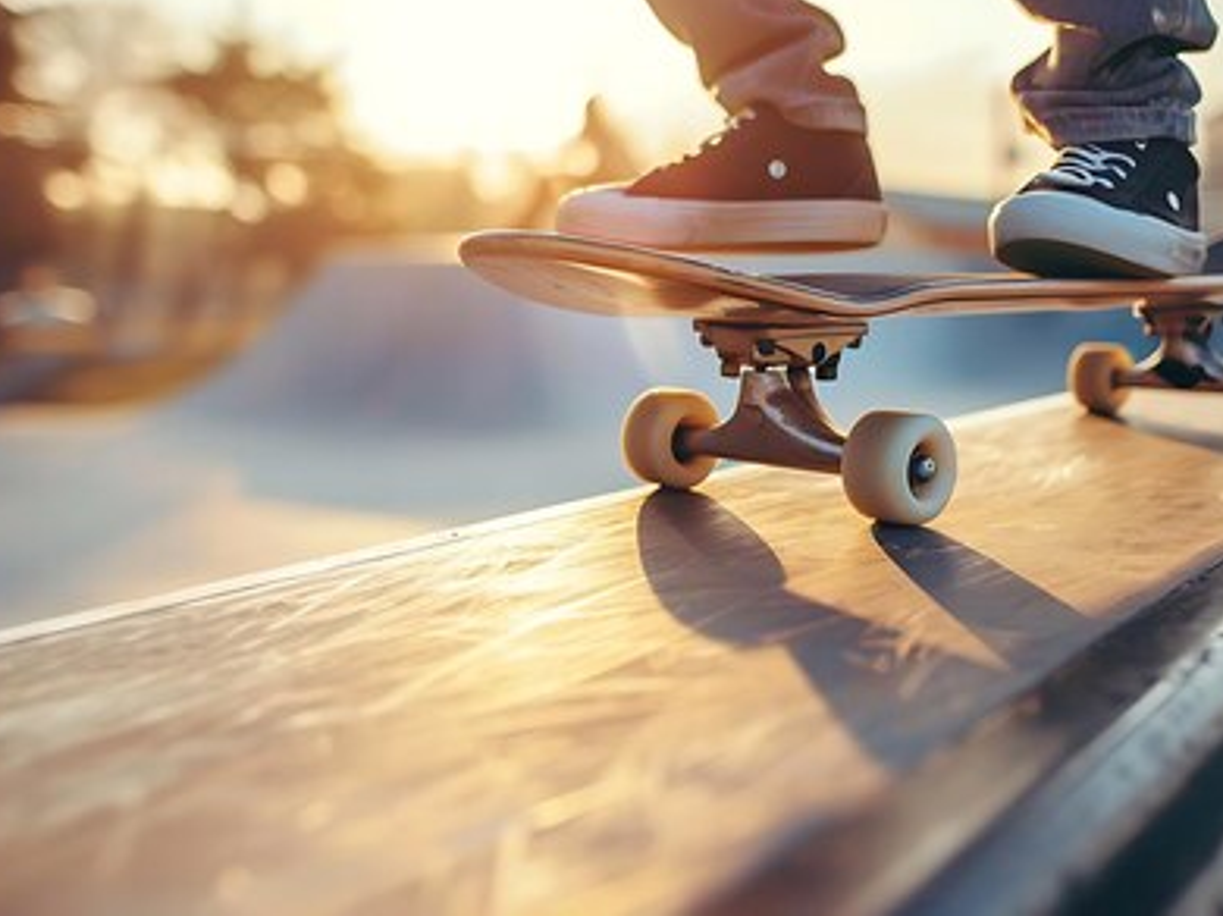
d(the black sneaker at column 744, row 192, the skateboard deck at column 885, row 293):
125 mm
straight-line distance the skateboard at column 841, row 318 to the skateboard truck at column 791, row 425:
69 mm
distance from camera to the skateboard:
788 mm
